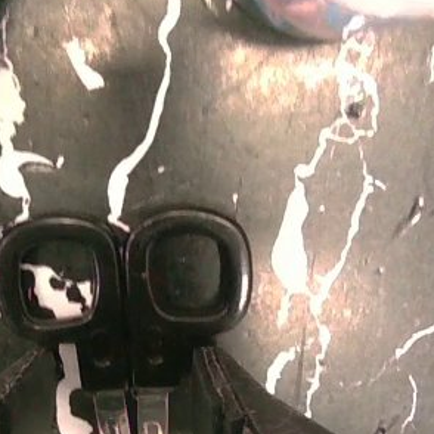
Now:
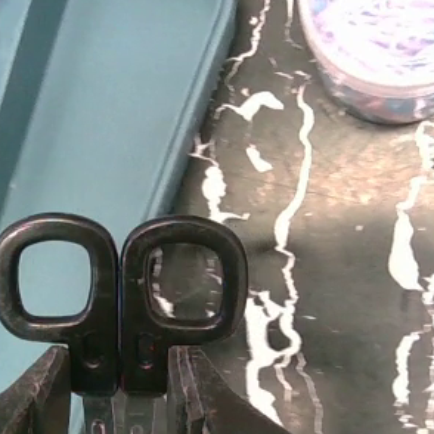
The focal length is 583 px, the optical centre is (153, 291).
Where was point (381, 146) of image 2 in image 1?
[282, 73]
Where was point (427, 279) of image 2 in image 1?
[318, 279]
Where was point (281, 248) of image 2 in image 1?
[115, 219]
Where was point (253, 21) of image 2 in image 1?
out of view
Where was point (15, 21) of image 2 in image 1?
out of view
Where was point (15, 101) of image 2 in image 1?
out of view
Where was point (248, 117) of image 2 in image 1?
out of view
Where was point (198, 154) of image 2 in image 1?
out of view
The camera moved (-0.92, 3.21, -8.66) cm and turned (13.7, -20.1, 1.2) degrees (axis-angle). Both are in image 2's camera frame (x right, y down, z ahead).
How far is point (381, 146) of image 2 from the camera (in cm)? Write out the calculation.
In image 1: (282, 73)
Lens distortion: small
Corrected for the turn = (282, 73) rotated by (-13.7, 20.1, -1.2) degrees = (505, 197)
Disparity in x = 505 - 381 = 124 px
Pixels from centre = 505 - 153 = 352 px
Depth = (focal length * move right - pixels from centre * move ahead) / disparity = (583 * (-0.92) - 352 * (-8.66)) / 124 = (-536.36 - (-3048.32)) / 124 = 2511.96 / 124 = 20.3 cm
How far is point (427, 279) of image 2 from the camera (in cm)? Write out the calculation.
In image 1: (318, 279)
Lens distortion: small
Corrected for the turn = (318, 279) rotated by (-13.7, 20.1, -1.2) degrees = (586, 427)
Disparity in x = 586 - 427 = 159 px
Pixels from centre = 586 - 153 = 433 px
Depth = (focal length * move right - pixels from centre * move ahead) / disparity = (583 * (-0.92) - 433 * (-8.66)) / 159 = (-536.36 - (-3749.78)) / 159 = 3213.42 / 159 = 20.2 cm
